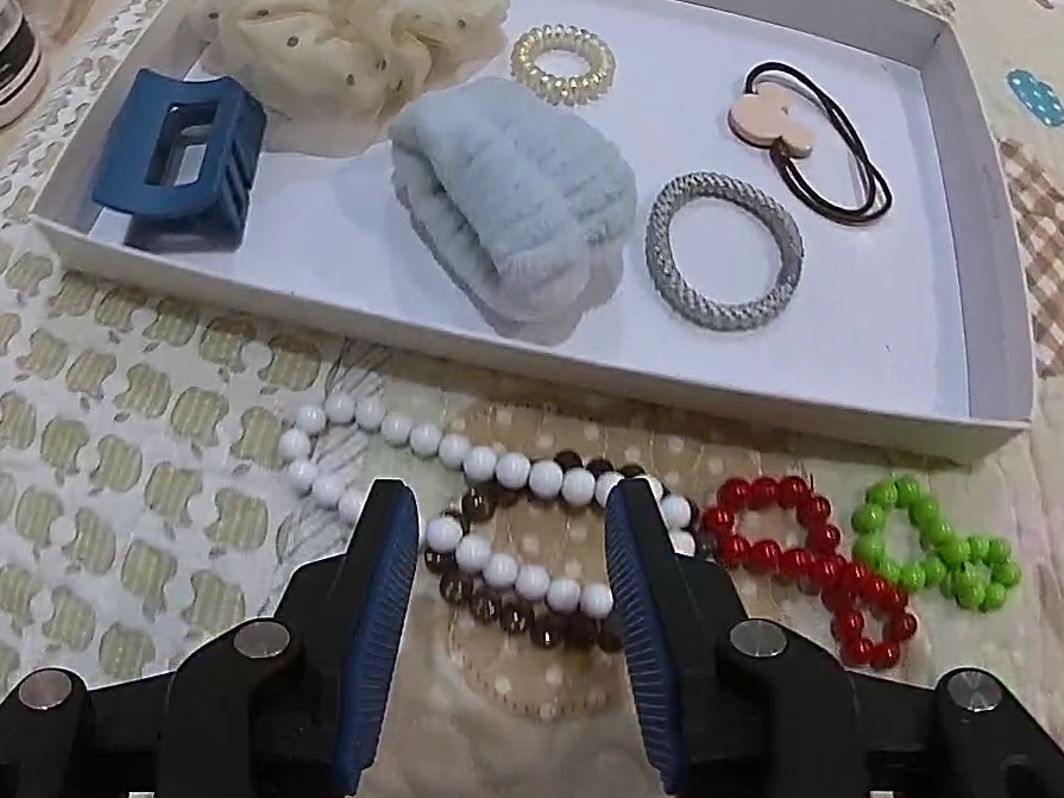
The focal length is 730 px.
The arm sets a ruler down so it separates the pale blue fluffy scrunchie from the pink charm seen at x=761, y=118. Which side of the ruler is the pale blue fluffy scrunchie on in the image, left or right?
Left.
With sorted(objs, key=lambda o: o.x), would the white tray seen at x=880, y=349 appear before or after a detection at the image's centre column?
After.
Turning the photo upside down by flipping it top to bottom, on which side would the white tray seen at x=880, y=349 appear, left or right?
Right.
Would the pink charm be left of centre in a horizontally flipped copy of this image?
Yes.
